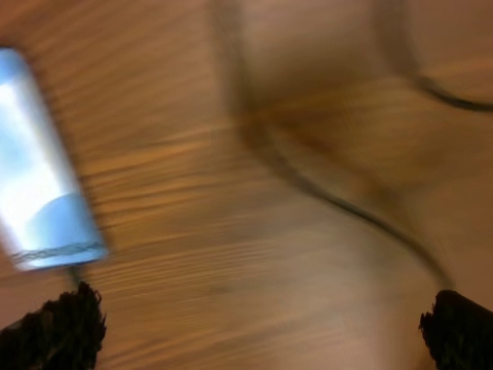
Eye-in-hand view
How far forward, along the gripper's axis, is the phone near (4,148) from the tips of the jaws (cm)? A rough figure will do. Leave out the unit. 14
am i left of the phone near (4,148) No.
